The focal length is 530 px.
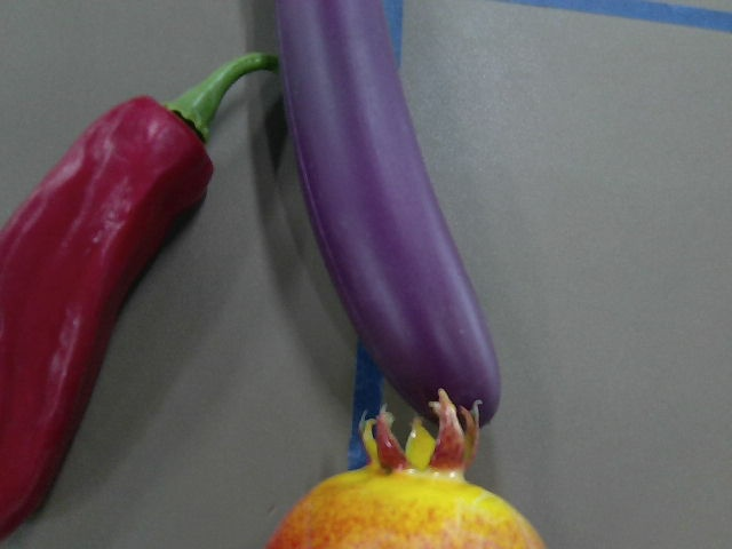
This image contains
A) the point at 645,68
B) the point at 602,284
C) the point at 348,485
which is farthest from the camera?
the point at 645,68

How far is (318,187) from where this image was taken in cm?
16.8

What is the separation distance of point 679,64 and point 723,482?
169mm

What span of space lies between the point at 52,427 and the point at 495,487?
14.3cm

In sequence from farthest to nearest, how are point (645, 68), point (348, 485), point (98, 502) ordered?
point (645, 68)
point (98, 502)
point (348, 485)

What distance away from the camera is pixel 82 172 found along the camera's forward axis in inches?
6.13

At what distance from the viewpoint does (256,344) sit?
7.19 inches

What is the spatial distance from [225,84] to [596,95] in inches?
5.80

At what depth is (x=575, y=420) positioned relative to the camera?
0.19 m

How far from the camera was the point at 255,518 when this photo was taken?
0.17 m

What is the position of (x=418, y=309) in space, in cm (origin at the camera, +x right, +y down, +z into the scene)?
(1.6, 1.1, 15.9)

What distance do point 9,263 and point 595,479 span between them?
20.3cm

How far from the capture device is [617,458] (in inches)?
7.47

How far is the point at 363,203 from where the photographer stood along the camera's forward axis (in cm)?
16.3

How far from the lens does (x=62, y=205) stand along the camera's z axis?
154mm

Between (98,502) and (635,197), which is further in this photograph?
(635,197)

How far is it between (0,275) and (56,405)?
0.135 feet

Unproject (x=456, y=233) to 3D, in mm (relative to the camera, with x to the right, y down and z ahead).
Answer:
(34, -15, 199)

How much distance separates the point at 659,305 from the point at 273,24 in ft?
0.61

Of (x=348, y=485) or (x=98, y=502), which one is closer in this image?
(x=348, y=485)

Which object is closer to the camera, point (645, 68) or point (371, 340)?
point (371, 340)

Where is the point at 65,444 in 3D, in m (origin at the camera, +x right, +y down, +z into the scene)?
(-0.093, 0.053, 0.163)

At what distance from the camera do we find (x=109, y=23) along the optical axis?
0.652ft
